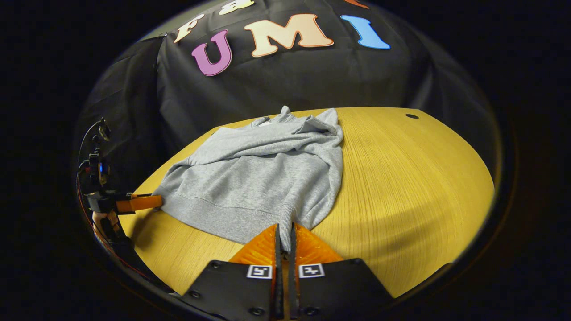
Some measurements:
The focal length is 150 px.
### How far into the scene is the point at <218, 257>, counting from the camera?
12.7 centimetres

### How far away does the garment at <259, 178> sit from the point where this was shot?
23.1 centimetres

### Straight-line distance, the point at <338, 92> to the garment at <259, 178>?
53.8 centimetres

